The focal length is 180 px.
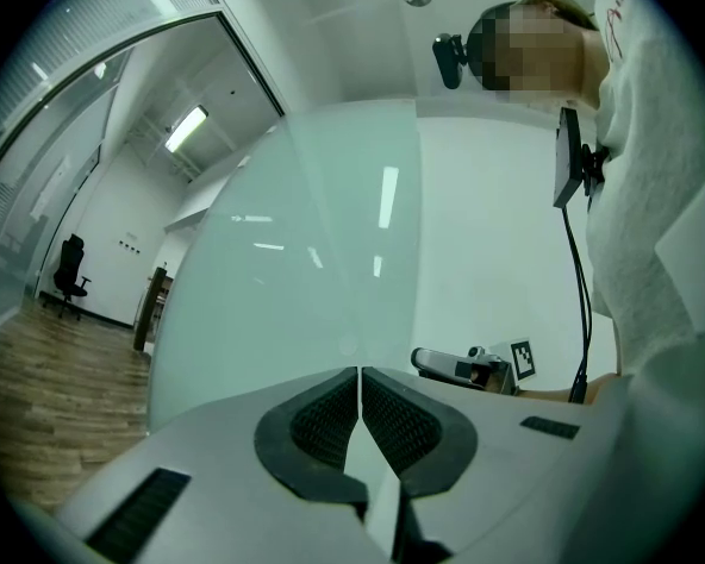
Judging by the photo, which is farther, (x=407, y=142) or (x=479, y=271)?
(x=407, y=142)

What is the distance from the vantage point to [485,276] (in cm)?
45.7

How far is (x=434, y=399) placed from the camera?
0.217ft

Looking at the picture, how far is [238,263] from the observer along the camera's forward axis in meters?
0.575

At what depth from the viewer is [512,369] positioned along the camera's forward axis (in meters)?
0.182

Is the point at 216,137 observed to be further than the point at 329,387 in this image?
Yes

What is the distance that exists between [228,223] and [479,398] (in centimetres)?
89.9

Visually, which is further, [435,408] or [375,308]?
[375,308]

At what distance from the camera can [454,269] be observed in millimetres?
491

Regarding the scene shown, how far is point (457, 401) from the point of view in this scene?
0.062 m

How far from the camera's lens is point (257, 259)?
576mm

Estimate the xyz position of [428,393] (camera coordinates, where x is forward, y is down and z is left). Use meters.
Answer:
(0.072, 0.052, -0.035)

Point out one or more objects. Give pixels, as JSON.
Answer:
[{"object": "door", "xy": [286, 265]}]

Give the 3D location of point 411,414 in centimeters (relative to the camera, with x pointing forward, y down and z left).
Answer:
(6.5, 5.7, -2.5)

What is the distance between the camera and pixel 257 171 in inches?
31.38

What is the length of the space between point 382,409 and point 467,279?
1.671 ft

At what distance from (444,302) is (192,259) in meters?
0.912

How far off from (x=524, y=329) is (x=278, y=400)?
580 mm
